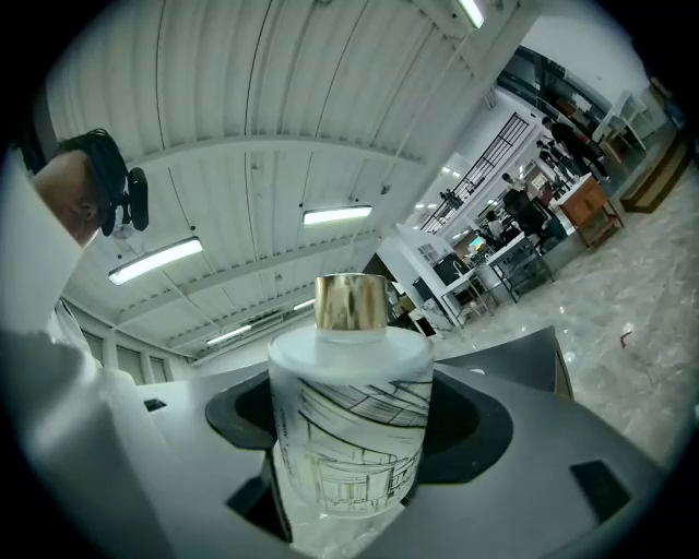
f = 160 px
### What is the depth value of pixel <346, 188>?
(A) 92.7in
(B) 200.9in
A

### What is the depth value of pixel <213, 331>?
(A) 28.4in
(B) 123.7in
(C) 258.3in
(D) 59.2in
B

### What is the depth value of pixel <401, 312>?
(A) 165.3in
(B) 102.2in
A

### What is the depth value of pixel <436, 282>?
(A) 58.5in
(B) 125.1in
B

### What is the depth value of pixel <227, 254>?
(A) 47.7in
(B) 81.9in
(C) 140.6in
B

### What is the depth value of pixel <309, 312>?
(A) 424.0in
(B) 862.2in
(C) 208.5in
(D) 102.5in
C

